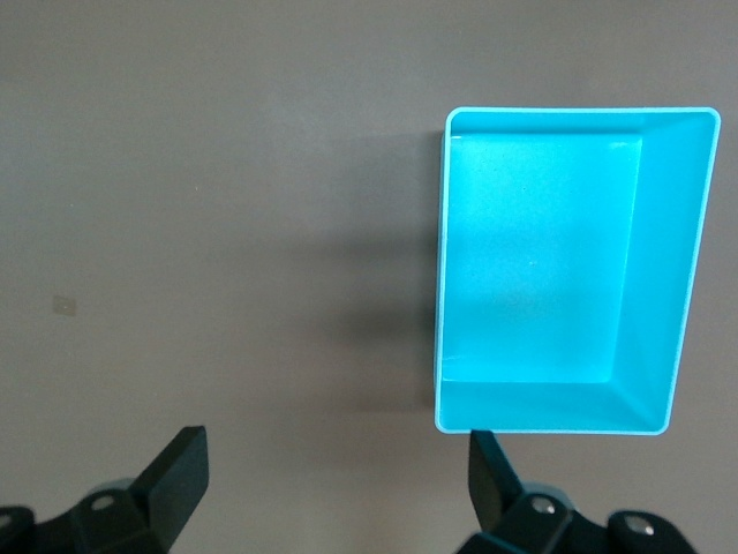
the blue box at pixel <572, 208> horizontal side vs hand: Right
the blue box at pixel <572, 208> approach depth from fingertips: 0.356 m
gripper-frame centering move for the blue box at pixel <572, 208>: 0.244 m to the right / 0.100 m up
